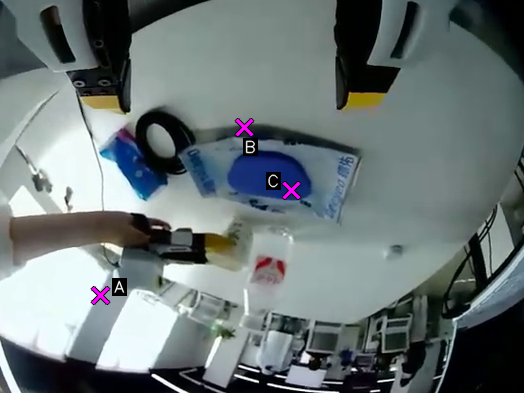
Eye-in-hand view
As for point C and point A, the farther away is point A.
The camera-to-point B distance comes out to 21.9 cm.
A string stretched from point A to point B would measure 314.8 cm.
